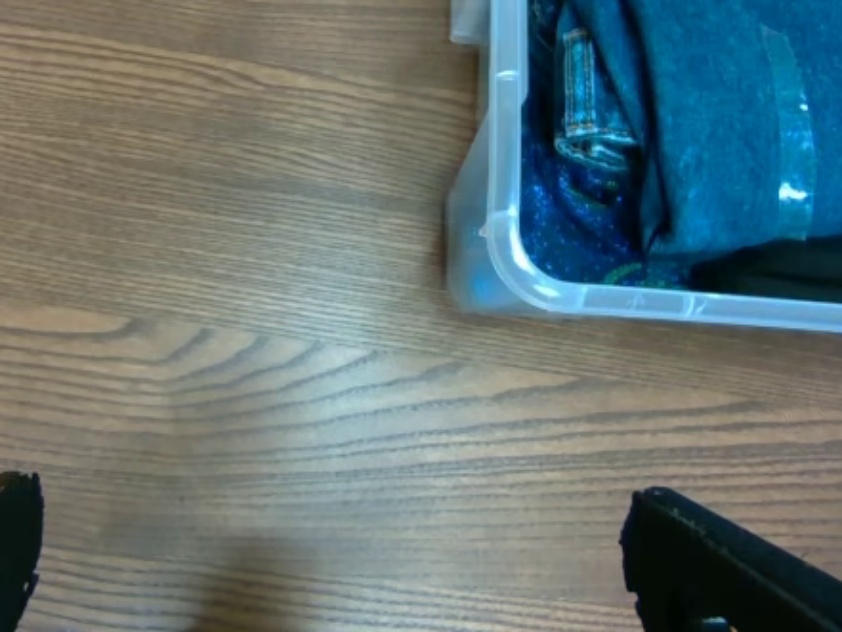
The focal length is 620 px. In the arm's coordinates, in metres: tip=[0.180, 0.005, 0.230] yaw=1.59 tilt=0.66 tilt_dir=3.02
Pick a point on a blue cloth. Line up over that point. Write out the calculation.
Blue cloth: at (770, 42)
Going straight down, the gripper lands at: (285, 441)
Offset right in the picture ~ 0.191 m
Offset up in the picture ~ 0.167 m
Picture right, in the arm's axes = (cos(yaw), sin(yaw)) = (cos(1.59), sin(1.59)) = (-0.019, 1.000)
Picture up, in the arm's axes = (-sin(yaw), cos(yaw)) = (-1.000, -0.019)
Move = offset right * picture right + offset up * picture up = 0.191 * (-0.019, 1.000) + 0.167 * (-1.000, -0.019) = (-0.171, 0.188) m
New position = tip + move = (0.180, 0.005) + (-0.171, 0.188) = (0.009, 0.193) m
Distance to move = sqrt((-0.171)**2 + 0.188**2) = 0.254 m
Lined up before the move (within 0.02 m)? 0.254 >= 0.02, so no
